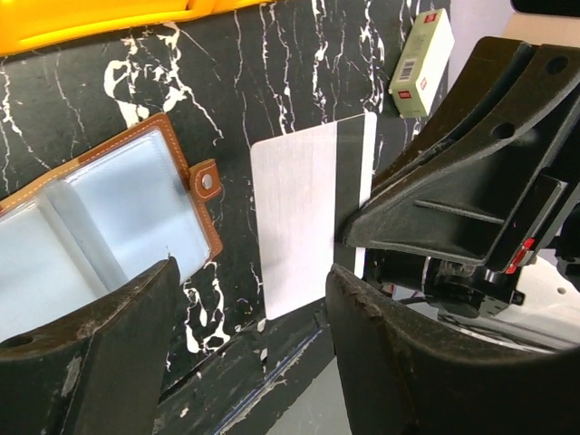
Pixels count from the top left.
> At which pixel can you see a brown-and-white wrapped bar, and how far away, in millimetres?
not in the image
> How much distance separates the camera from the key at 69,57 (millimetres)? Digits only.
can't see any key
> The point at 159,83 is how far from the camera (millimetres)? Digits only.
227
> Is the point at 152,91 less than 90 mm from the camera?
no
